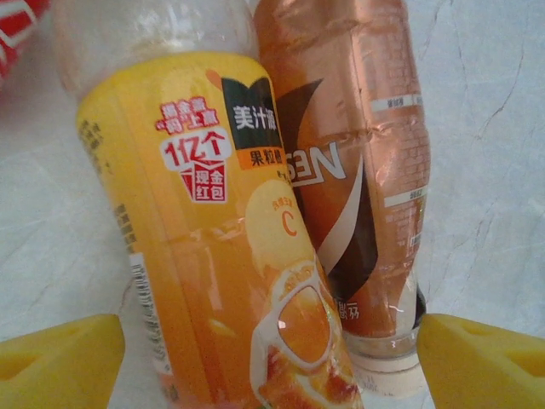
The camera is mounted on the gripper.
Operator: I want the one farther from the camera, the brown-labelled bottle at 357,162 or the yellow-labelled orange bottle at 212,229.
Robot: brown-labelled bottle
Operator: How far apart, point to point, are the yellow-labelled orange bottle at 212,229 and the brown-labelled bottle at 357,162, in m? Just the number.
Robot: 0.053
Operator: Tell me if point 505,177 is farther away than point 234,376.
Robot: Yep.
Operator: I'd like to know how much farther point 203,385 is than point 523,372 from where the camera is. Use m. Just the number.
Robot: 0.022
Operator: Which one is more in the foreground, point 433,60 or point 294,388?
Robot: point 294,388
